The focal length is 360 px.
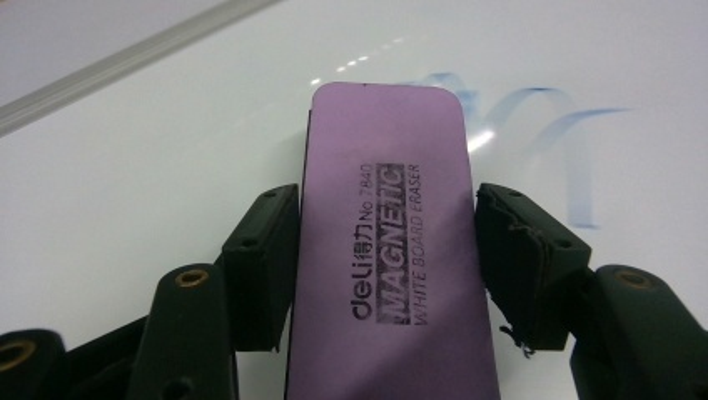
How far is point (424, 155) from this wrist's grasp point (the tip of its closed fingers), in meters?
0.026

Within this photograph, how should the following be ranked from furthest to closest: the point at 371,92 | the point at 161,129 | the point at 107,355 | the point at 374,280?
the point at 161,129
the point at 371,92
the point at 374,280
the point at 107,355

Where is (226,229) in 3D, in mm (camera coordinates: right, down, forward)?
(-49, 11, 139)

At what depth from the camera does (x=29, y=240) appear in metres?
0.144

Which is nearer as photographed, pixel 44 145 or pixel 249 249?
pixel 249 249

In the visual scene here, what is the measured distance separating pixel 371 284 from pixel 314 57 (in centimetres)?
12.7

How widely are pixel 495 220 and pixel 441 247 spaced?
0.046ft

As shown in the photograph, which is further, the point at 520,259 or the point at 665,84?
the point at 665,84

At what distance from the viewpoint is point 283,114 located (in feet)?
0.526

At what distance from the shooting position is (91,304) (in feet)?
0.431

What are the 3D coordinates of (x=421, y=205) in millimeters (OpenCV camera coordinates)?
(17, 1, 92)

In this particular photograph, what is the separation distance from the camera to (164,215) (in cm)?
14.4

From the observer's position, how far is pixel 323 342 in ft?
0.255

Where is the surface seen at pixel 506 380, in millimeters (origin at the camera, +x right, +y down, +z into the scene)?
(47, 56, 112)

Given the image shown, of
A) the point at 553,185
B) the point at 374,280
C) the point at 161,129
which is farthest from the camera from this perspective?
the point at 161,129

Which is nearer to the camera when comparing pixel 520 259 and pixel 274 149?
pixel 520 259

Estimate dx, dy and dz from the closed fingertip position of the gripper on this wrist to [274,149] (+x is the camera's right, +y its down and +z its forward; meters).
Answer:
(-0.043, -0.029, 0.039)

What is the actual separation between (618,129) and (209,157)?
0.552 feet

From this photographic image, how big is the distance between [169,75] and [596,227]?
0.195 m

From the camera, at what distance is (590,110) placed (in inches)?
5.87

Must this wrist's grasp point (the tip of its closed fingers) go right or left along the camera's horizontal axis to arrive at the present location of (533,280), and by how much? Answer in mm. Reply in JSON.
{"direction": "right", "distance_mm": 25}

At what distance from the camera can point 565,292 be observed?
0.069 metres

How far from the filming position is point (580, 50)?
163 millimetres

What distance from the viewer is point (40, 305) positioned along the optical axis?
132 millimetres

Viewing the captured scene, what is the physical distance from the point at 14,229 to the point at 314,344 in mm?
148

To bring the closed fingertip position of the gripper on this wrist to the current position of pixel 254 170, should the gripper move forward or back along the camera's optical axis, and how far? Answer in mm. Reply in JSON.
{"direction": "forward", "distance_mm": 36}

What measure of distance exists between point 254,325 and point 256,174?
86mm
